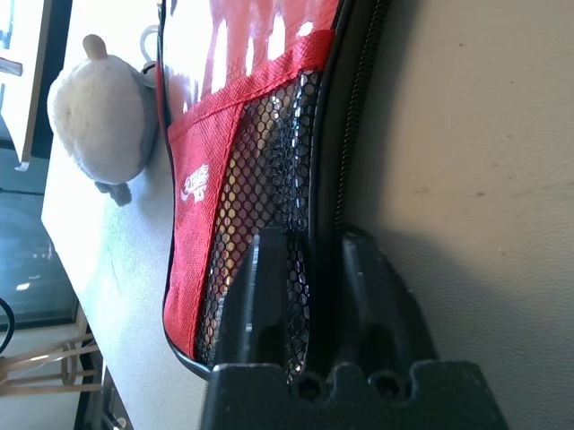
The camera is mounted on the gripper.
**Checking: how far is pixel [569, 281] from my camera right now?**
7.4 centimeters from the camera.

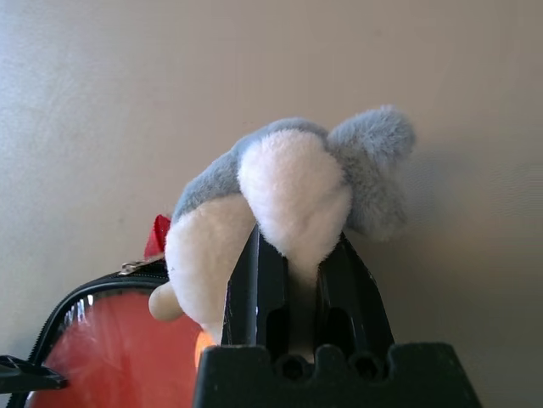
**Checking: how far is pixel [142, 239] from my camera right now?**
18.6 centimeters from the camera.

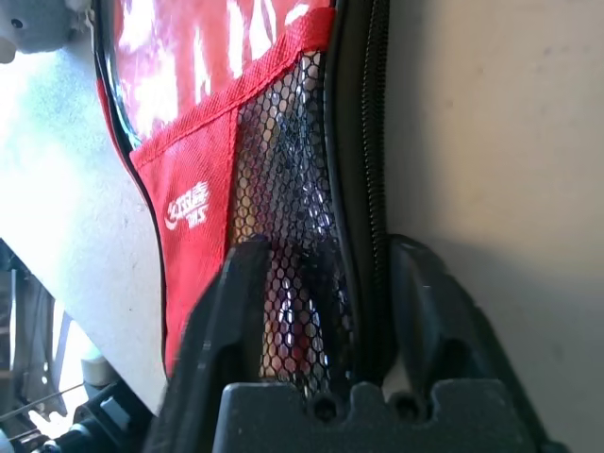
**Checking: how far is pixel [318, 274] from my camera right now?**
11.5 centimeters from the camera.

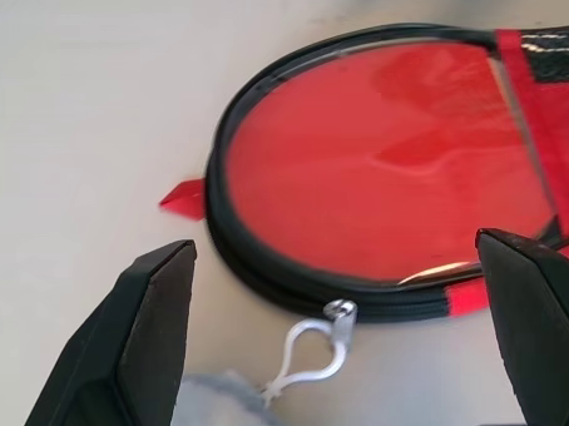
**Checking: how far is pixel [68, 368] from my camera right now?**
7.7 centimeters from the camera.

